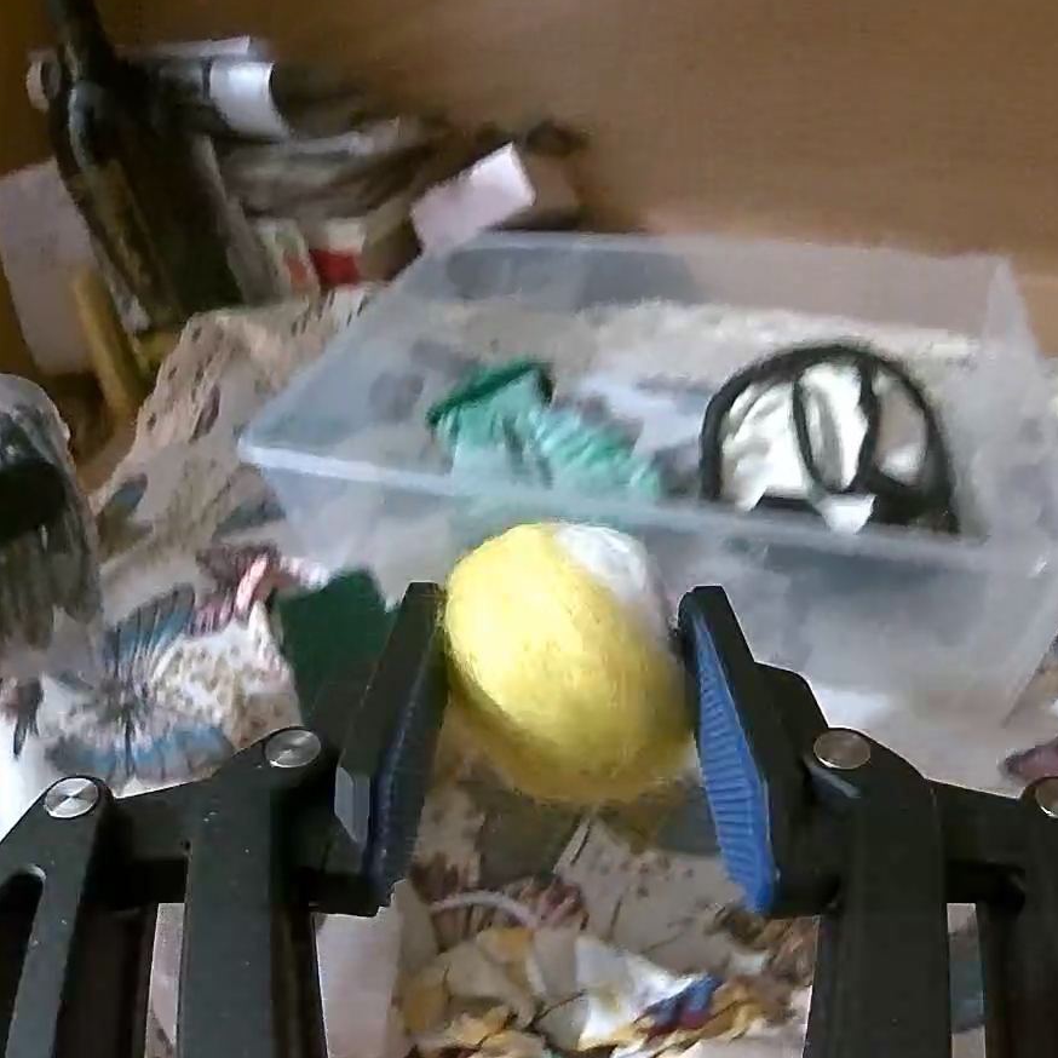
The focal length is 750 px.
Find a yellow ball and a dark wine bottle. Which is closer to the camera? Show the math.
Yellow ball: at (569, 686), depth: about 9.9 cm
Dark wine bottle: at (126, 147), depth: about 31.3 cm
Comparison: 9.9 < 31.3
Closer to the camera: yellow ball
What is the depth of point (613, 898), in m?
0.166
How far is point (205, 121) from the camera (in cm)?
35.0
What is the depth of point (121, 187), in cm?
31.4
